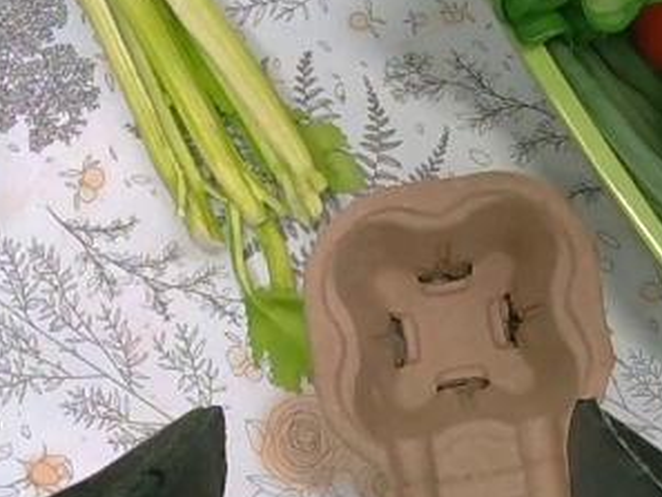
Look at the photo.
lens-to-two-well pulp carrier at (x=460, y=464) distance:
30.2 cm
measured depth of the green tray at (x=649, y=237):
29.4 cm
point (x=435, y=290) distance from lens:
35.1 cm
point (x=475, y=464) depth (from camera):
30.1 cm
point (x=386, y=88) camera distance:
39.7 cm
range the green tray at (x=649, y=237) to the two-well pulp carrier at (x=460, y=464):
10.3 cm
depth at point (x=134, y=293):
40.0 cm
